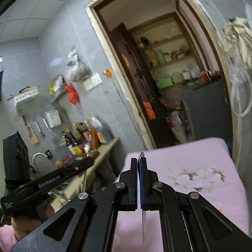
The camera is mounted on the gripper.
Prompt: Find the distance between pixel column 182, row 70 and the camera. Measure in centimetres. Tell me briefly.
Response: The estimated depth of pixel column 182, row 70 from the camera is 165.4 centimetres.

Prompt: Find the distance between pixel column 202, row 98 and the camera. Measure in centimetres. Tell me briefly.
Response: The estimated depth of pixel column 202, row 98 from the camera is 90.2 centimetres.

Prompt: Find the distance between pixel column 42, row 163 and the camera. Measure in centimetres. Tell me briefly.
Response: The estimated depth of pixel column 42, row 163 from the camera is 84.2 centimetres.

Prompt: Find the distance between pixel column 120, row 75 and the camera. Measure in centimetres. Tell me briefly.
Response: The estimated depth of pixel column 120, row 75 from the camera is 77.5 centimetres.

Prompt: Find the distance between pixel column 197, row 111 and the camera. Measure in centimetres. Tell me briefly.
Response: The estimated depth of pixel column 197, row 111 from the camera is 96.7 centimetres.

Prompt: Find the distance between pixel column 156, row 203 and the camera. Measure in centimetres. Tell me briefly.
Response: The estimated depth of pixel column 156, row 203 from the camera is 6.3 centimetres.

